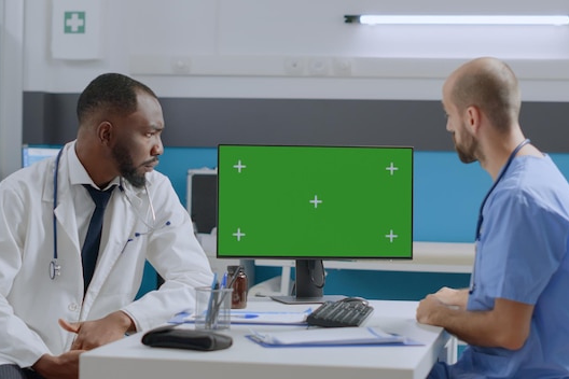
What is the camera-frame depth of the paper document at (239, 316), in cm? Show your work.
Opposite edges: (171, 318), (306, 317)
Real size across the view ≈ 30.9 cm
Size in the image = sqrt((306 - 171)^2 + (318 - 317)^2) = 135 px
Focal length ≈ 970 px
Depth = focal length * real size / size in the image = 970 * 30.9 / 135 = 222.0 cm
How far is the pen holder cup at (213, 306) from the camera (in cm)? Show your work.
Opposite edges: (210, 288), (210, 330)
Real size across the view ≈ 9.0 cm
Size in the image = 330 - 288 = 42 px
Depth = focal length * real size / size in the image = 970 * 9.0 / 42 = 207.9 cm
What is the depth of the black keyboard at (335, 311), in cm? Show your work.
Opposite edges: (308, 314), (372, 312)
Real size across the view ≈ 14.2 cm
Size in the image = sqrt((372 - 308)^2 + (314 - 312)^2) = 64 px
Depth = focal length * real size / size in the image = 970 * 14.2 / 64 = 215.2 cm
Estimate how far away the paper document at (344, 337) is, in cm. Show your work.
Opposite edges: (248, 339), (402, 336)
Real size across the view ≈ 29.5 cm
Size in the image = sqrt((402 - 248)^2 + (339 - 336)^2) = 154 px
Depth = focal length * real size / size in the image = 970 * 29.5 / 154 = 185.8 cm
